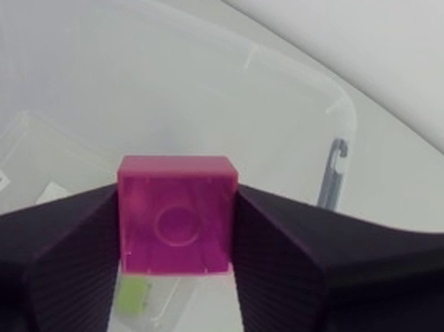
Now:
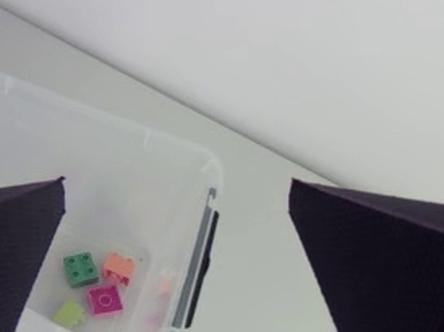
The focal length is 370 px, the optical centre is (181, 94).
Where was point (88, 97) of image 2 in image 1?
[158, 13]
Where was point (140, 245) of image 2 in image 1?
hidden
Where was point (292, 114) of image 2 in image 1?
[401, 55]
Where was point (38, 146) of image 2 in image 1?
[90, 62]
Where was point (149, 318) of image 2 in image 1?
[214, 298]
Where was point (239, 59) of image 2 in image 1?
out of view
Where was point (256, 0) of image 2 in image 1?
out of view
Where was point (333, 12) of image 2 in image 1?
out of view
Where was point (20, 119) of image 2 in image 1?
[67, 22]
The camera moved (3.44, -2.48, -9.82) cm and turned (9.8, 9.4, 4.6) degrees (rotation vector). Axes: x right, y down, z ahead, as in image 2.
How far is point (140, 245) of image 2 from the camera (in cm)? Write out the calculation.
Same point in image 1: hidden, so can't triangulate
Estimated depth ≈ 40.1 cm
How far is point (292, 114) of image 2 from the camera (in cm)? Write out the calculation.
Same point in image 1: (401, 55)
Lens distortion: too large to triangulate
Estimated depth ≈ 54.0 cm
